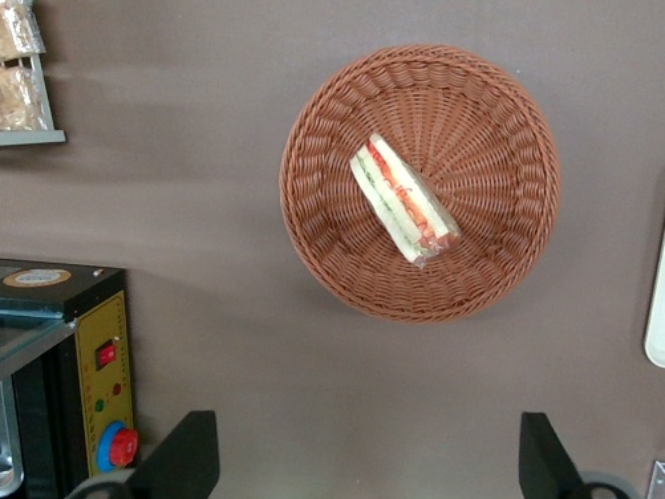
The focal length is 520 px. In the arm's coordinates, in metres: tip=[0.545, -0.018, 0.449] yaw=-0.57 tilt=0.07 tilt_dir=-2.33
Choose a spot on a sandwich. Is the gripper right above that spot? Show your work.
Sandwich: pixel (404, 199)
Spot straight below the gripper: (400, 227)
Error right in the picture ≈ 0.002 m
Error up in the picture ≈ 0.024 m
Picture right, in the arm's axes = (cos(yaw), sin(yaw)) = (cos(-0.57), sin(-0.57)) = (0.842, -0.540)
Picture up, in the arm's axes = (-sin(yaw), cos(yaw)) = (0.540, 0.842)
Move = error right × picture right + error up × picture up = 0.002 × (0.842, -0.540) + 0.024 × (0.540, 0.842) = (0.015, 0.019) m
Goal = tip + move = (0.545, -0.018) + (0.015, 0.019) = (0.560, 0.001) m
Distance to move = √(0.015² + 0.019²) = 0.024 m
Lined up (within 0.02 m)? 0.024 ≥ 0.02, so no
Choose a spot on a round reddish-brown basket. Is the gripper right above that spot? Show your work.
Round reddish-brown basket: pixel (328, 223)
Spot straight below the gripper: (400, 227)
Error right in the picture ≈ -0.086 m
Error up in the picture ≈ -0.014 m
Picture right, in the arm's axes = (cos(yaw), sin(yaw)) = (cos(-0.57), sin(-0.57)) = (0.842, -0.540)
Picture up, in the arm's axes = (-sin(yaw), cos(yaw)) = (0.540, 0.842)
Move = error right × picture right + error up × picture up = -0.086 × (0.842, -0.540) + (-0.014) × (0.540, 0.842) = (-0.080, 0.035) m
Goal = tip + move = (0.545, -0.018) + (-0.080, 0.035) = (0.465, 0.017) m
Distance to move = √((-0.080)² + 0.035²) = 0.087 m
Lined up (within 0.02 m)? 0.087 ≥ 0.02, so no
